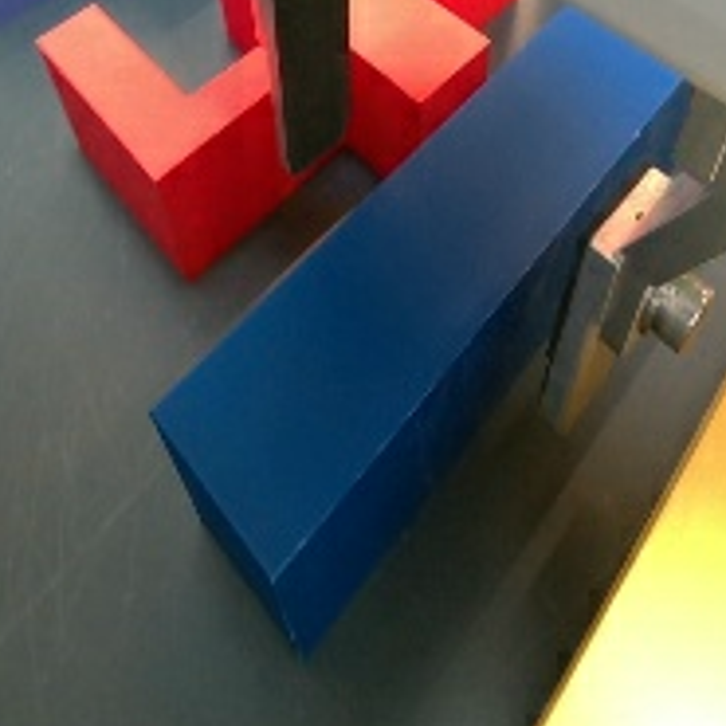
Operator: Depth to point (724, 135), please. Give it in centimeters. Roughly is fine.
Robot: I'd say 8 cm.
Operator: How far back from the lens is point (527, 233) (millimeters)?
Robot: It's about 133 mm away.
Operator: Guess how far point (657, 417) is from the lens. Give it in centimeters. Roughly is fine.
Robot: The camera is 15 cm from point (657, 417).
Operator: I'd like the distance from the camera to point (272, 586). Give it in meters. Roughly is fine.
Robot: 0.10 m.
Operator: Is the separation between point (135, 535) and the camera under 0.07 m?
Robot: Nope.
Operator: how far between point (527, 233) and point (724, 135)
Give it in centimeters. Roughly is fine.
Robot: The distance is about 5 cm.
